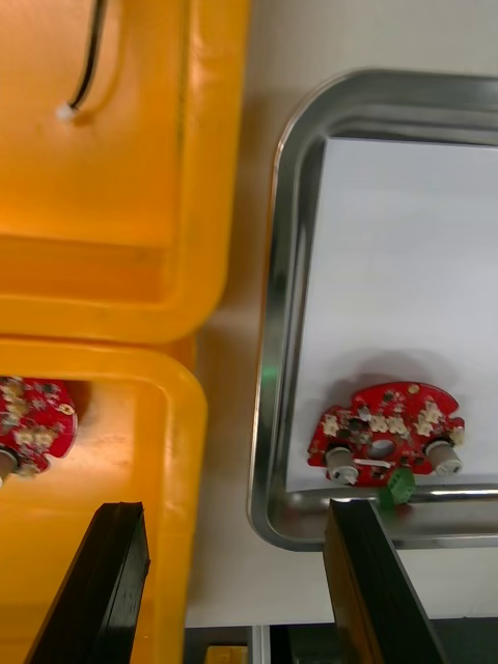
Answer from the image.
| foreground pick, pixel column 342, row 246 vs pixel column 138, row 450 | Pixel column 342, row 246 |
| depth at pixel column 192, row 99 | 5 inches |
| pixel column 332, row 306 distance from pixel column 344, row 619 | 6 inches |
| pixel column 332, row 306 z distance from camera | 9 inches |
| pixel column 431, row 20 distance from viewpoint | 7 inches |
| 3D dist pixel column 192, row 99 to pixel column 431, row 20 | 5 inches |
